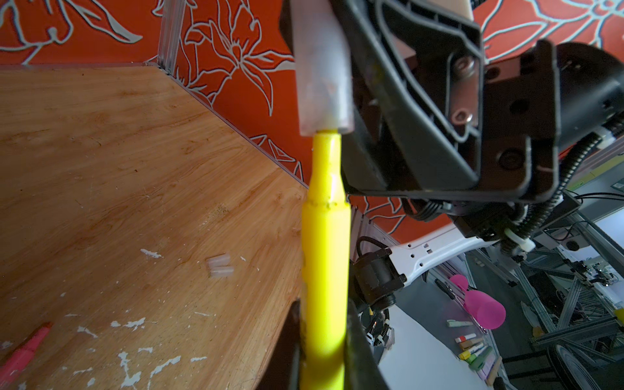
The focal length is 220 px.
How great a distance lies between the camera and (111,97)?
0.474 m

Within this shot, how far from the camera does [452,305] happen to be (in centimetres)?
67.2

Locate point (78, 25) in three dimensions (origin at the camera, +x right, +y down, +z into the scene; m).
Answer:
(-0.513, -0.324, 0.468)

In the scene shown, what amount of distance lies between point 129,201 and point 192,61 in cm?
50.5

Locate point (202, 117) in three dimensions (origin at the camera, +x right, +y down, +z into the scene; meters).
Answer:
(-0.313, -0.179, 0.597)

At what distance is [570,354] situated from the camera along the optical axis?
1.241 meters

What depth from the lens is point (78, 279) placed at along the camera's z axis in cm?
27.2

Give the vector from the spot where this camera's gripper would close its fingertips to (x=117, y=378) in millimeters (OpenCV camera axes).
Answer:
(-219, 146, 147)

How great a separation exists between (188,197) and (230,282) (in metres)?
0.178

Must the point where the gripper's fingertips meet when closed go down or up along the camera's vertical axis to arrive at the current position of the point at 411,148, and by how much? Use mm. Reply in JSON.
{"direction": "up", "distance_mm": 64}

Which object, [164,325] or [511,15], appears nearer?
[164,325]

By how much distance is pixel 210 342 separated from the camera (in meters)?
0.303

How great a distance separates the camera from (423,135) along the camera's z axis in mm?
72

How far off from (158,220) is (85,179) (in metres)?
0.120

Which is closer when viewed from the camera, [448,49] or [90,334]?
[448,49]

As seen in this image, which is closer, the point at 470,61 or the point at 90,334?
the point at 470,61

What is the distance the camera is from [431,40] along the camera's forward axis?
8.5 cm

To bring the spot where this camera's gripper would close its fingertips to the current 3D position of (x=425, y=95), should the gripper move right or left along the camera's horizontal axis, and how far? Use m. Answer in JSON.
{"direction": "right", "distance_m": 0.035}

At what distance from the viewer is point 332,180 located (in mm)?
62

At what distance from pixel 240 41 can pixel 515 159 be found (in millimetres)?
706

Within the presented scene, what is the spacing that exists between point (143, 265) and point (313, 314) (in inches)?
14.26

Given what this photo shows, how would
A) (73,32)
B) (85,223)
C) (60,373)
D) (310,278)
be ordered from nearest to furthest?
(310,278), (60,373), (85,223), (73,32)

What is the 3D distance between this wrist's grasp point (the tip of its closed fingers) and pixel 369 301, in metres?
0.309

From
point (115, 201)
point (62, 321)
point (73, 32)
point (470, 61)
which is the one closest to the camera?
point (470, 61)

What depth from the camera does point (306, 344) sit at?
0.067 metres

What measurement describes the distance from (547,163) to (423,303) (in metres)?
0.643

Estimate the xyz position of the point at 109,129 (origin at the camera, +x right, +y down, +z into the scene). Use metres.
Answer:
(-0.404, -0.105, 0.423)
